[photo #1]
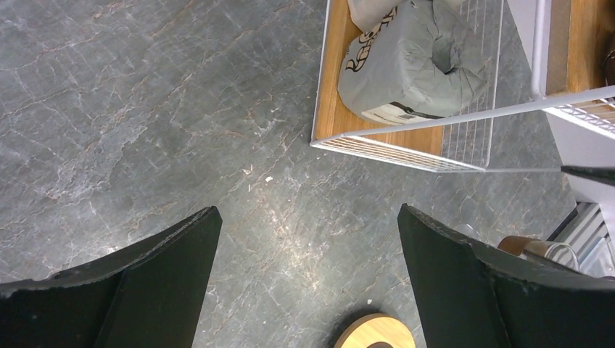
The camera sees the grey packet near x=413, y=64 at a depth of 26.7 centimeters.
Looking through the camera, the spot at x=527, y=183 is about 53.1 centimeters away.
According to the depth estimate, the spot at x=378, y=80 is 29.3 centimeters from the camera.
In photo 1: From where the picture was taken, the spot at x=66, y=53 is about 26.9 centimeters away.
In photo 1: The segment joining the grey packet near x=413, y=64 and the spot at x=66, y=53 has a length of 30.0 centimeters.
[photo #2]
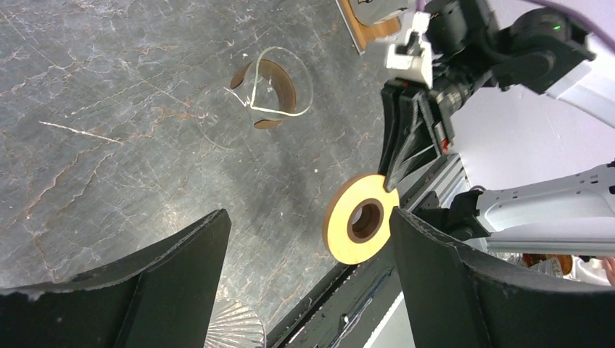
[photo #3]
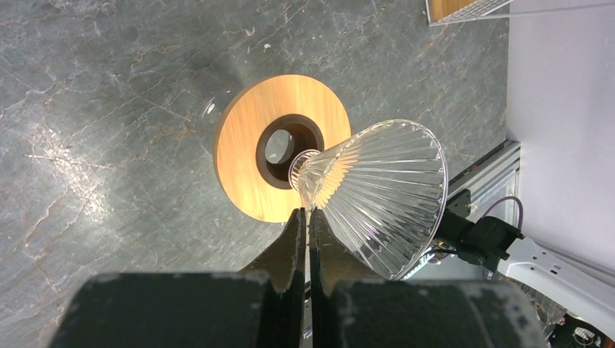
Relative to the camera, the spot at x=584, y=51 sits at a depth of 56.1 centimeters.
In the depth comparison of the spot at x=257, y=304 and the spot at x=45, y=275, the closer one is the spot at x=257, y=304.
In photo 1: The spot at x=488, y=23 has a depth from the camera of 36.2 centimeters.
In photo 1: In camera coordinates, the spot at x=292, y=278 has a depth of 35.4 centimeters.
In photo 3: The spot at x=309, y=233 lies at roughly 11.0 centimeters from the camera.
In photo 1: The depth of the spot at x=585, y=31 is 14.0 centimeters.
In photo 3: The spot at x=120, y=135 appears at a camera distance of 30.9 centimeters.
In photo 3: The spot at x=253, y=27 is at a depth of 34.7 centimeters.
